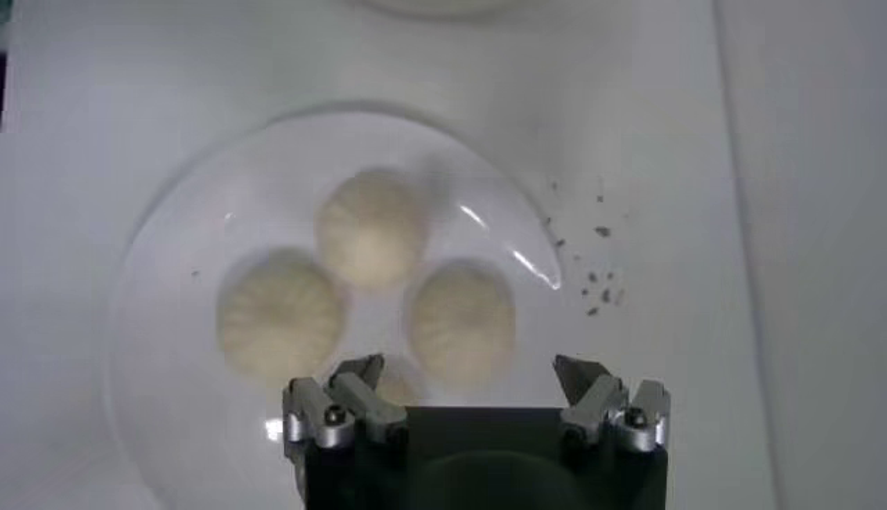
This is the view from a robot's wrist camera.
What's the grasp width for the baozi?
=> Somewhere near 8.5 centimetres.
